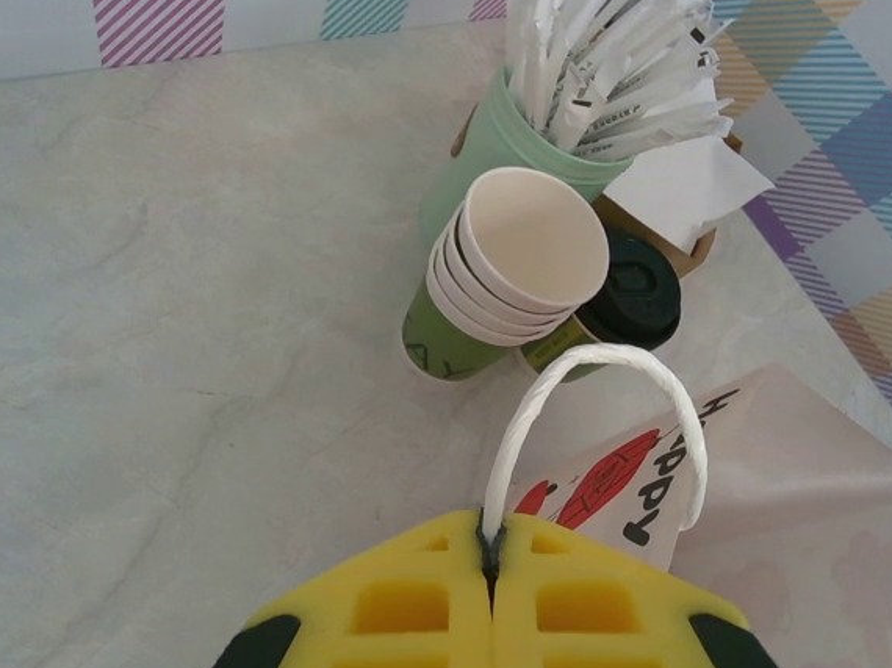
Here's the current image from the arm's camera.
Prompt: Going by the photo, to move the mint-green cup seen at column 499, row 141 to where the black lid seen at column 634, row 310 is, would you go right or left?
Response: right

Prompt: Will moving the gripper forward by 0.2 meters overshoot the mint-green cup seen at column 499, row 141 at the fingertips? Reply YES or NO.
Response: NO

